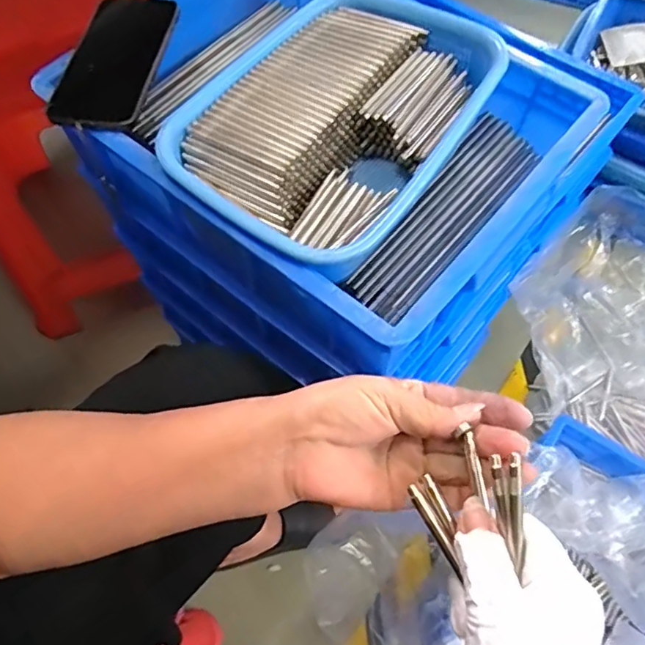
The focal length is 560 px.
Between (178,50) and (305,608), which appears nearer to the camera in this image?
(178,50)

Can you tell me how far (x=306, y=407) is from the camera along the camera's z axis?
0.311 m

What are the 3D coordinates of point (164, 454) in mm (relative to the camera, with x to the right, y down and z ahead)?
(-88, 73, 311)

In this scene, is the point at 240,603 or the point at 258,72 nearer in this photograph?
the point at 258,72

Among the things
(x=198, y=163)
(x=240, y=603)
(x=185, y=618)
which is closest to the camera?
(x=198, y=163)

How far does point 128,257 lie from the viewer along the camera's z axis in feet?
2.774

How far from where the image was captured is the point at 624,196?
0.922 meters

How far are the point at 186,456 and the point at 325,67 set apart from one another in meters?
0.370

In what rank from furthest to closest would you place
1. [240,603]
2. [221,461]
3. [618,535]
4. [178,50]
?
[240,603] → [178,50] → [618,535] → [221,461]

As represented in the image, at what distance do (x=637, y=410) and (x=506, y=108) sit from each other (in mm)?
556

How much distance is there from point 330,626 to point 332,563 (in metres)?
0.075

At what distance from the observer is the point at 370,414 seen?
1.011 ft

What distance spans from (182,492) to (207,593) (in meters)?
0.551

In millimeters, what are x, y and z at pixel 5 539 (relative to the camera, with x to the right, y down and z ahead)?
(-181, 124, 318)

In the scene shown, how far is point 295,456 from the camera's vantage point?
0.307 metres

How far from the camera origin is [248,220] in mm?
414

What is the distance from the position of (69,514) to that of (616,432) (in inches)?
30.74

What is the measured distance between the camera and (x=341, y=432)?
305 mm

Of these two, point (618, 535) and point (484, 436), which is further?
point (618, 535)

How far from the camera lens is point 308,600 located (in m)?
0.743

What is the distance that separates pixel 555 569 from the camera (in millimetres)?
281

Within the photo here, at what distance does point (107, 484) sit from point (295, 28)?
0.440 m

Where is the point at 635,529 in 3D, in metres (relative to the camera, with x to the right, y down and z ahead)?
(0.288, 0.191, 0.519)
